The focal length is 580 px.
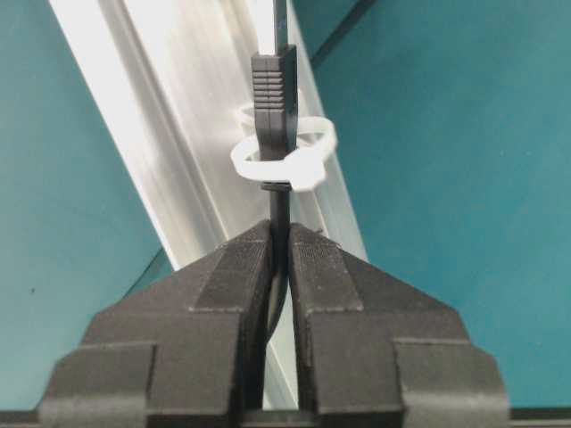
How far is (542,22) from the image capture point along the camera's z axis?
0.693 feet

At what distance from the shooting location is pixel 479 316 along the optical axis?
0.820ft

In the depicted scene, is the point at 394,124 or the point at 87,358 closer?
the point at 87,358

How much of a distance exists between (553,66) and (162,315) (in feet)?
0.620

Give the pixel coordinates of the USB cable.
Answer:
[279,201]

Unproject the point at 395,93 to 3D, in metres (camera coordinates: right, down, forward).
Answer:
(0.042, -0.047, 0.211)

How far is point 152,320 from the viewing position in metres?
0.091

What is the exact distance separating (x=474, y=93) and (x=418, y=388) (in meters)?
0.164

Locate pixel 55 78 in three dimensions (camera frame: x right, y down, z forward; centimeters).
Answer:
(-7.3, -4.6, 18.7)

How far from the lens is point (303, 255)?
126 mm

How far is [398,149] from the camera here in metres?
0.219

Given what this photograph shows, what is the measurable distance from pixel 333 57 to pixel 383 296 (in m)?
0.124

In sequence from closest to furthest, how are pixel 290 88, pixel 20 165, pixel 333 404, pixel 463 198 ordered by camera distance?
1. pixel 333 404
2. pixel 290 88
3. pixel 20 165
4. pixel 463 198

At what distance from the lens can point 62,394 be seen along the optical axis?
78 mm

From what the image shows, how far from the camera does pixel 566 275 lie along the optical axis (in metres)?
0.251

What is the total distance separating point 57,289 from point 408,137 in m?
0.142

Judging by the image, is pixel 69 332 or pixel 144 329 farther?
pixel 69 332

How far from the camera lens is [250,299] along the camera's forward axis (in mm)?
104
